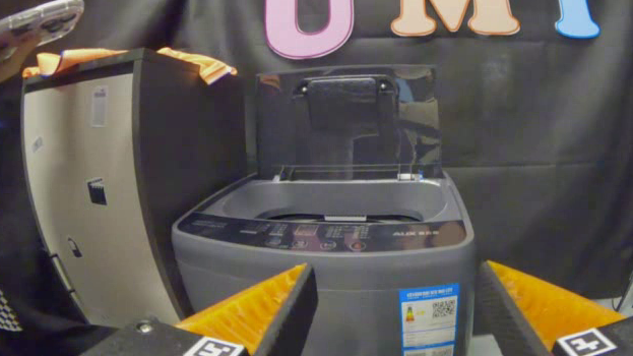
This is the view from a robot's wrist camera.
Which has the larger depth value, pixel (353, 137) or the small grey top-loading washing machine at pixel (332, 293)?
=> Pixel (353, 137).
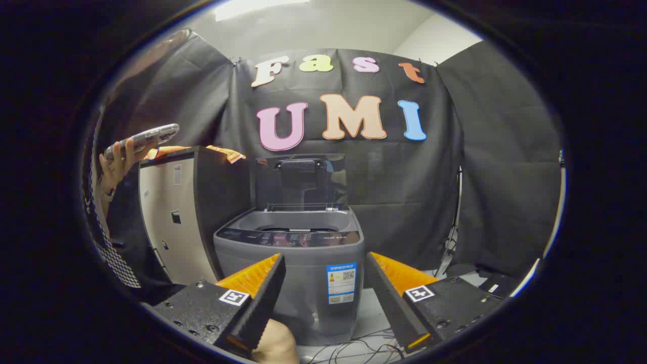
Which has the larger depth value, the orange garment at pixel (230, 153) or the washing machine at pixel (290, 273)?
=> The orange garment.
